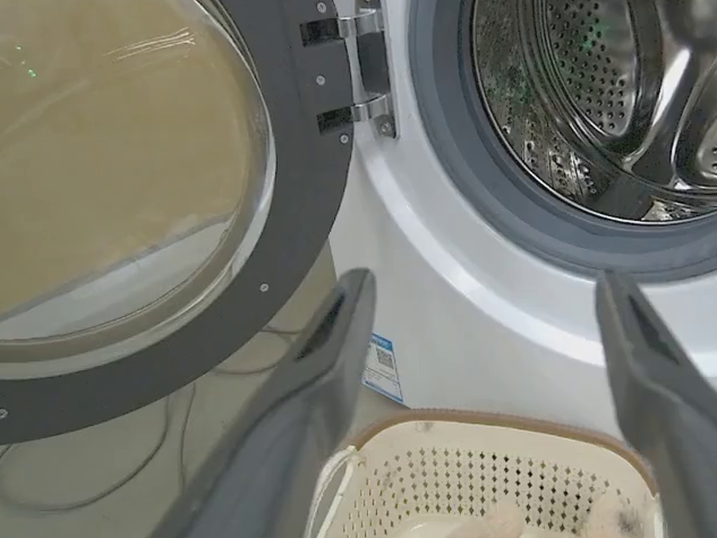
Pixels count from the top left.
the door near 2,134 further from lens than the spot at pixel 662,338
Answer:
Yes.
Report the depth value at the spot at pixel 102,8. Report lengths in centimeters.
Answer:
I'd say 36.7 cm.
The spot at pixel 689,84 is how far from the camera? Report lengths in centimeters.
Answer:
Looks like 64.1 cm.
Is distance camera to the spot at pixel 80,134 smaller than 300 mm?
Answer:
No.
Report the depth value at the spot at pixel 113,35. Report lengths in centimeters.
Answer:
It's 37.5 cm away.
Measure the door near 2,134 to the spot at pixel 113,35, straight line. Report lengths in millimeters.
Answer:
Best guess: 89 mm.
